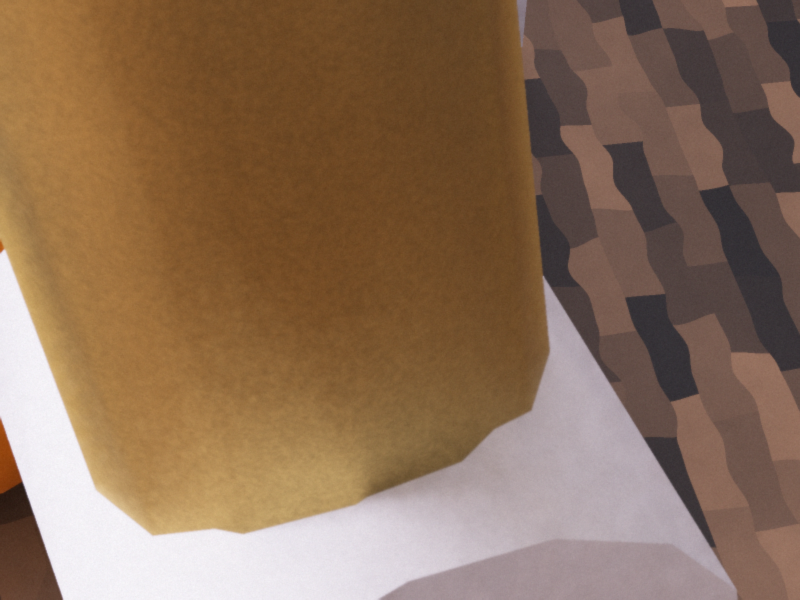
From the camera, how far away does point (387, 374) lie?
24.5cm

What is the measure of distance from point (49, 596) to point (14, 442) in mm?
164

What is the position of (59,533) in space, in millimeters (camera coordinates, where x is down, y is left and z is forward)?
(33, 48, 297)

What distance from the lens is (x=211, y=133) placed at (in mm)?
211

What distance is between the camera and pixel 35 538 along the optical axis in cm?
48.2

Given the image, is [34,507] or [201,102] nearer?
[201,102]

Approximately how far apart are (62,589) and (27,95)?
0.346 feet

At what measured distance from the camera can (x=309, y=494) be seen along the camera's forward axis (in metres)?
0.257

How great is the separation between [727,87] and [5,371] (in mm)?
334

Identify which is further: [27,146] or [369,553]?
[369,553]

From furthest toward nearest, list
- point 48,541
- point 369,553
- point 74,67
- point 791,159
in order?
1. point 791,159
2. point 48,541
3. point 369,553
4. point 74,67

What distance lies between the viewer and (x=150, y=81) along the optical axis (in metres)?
0.205

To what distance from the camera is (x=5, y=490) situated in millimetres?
476

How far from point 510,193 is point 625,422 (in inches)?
2.38

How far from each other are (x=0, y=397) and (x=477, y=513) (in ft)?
0.310

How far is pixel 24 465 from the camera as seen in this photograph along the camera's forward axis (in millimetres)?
311

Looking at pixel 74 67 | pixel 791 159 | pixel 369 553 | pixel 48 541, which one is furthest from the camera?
pixel 791 159

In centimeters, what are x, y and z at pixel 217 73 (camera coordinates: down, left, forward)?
(-2.2, 1.8, 20.5)

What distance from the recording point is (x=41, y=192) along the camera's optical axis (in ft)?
0.737

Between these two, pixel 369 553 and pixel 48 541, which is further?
pixel 48 541

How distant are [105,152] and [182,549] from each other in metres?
0.072

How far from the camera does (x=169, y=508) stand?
266 millimetres

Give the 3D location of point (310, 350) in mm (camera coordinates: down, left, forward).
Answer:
(6, 10, 237)
